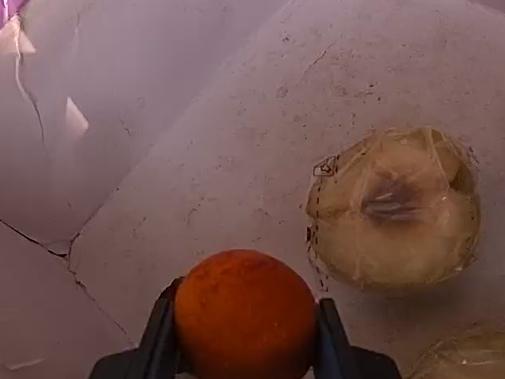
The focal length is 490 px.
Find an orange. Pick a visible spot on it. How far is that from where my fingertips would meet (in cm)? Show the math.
Where the fingertips would meet: at (245, 322), depth: about 13.1 cm
Orange: at (242, 309), depth: about 10.6 cm
Forward = object depth - fingertip depth = 10.6 - 13.1 = -2.5 cm
Right of the fingertips: about -0.1 cm
Down from the fingertips: about -0.9 cm
Distance = sqrt(forward^2 + right^2 + down^2) = sqrt((-2.5)^2 + (-0.1)^2 + (-0.9)^2) = 2.7 cm
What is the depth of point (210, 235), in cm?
21.7
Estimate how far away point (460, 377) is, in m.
0.129
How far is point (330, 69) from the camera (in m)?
0.238
